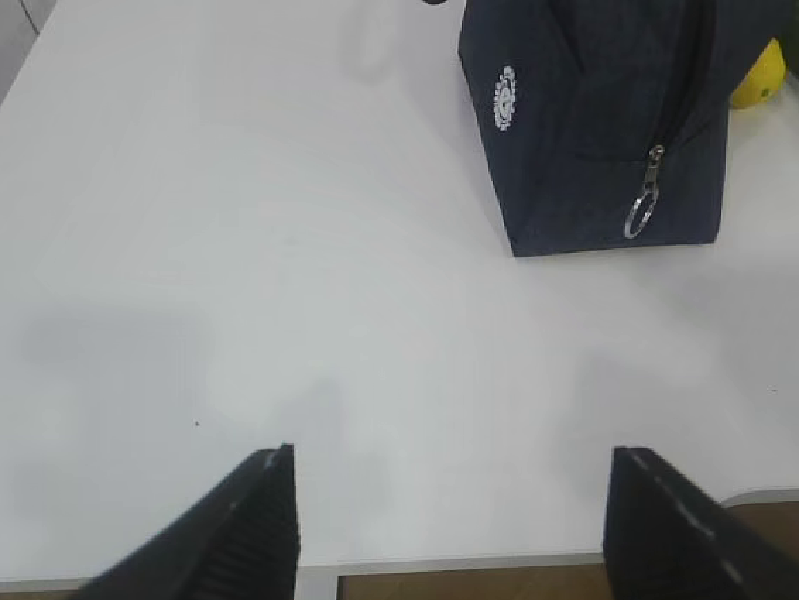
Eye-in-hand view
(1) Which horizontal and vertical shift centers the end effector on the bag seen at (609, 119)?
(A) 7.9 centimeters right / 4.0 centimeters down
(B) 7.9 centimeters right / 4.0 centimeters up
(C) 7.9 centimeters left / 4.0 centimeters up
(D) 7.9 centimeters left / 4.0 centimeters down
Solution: B
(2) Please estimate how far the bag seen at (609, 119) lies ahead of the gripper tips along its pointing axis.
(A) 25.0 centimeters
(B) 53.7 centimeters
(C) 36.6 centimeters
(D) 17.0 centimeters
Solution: A
